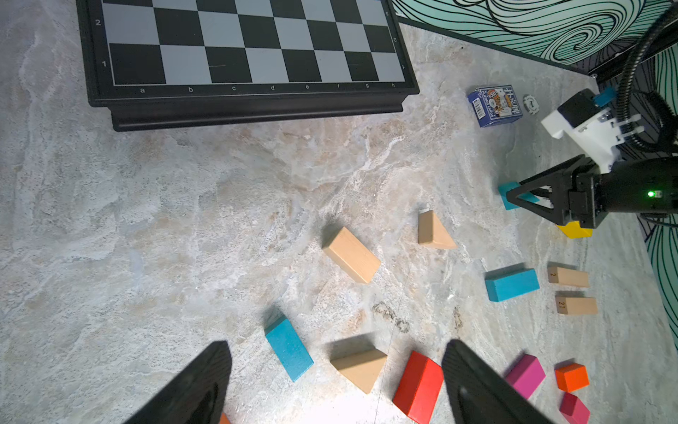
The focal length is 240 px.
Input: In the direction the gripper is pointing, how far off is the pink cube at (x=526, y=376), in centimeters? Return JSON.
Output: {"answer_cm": 13}
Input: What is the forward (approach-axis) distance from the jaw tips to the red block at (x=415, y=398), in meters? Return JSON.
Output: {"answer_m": 0.08}
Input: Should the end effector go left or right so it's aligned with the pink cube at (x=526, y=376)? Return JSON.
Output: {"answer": "right"}
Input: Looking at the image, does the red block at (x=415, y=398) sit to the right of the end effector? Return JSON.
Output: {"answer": true}
